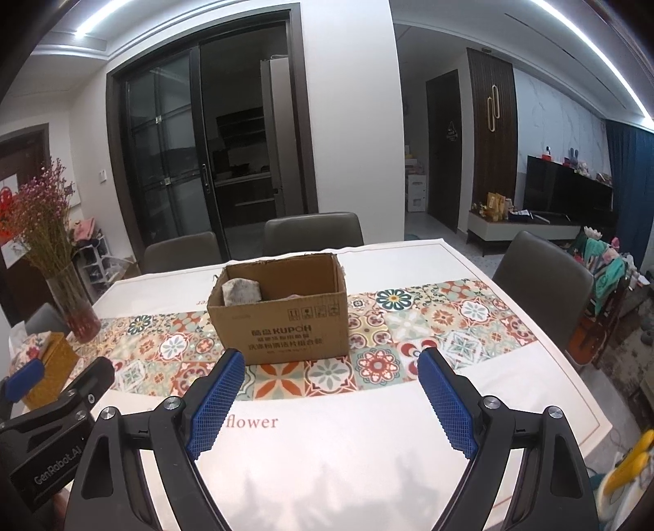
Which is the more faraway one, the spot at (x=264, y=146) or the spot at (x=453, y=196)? the spot at (x=264, y=146)
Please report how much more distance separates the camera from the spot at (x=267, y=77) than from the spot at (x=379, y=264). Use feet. 1.8 feet
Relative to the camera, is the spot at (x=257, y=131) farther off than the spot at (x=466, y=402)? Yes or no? yes
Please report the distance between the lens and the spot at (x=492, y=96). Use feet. 5.6 feet
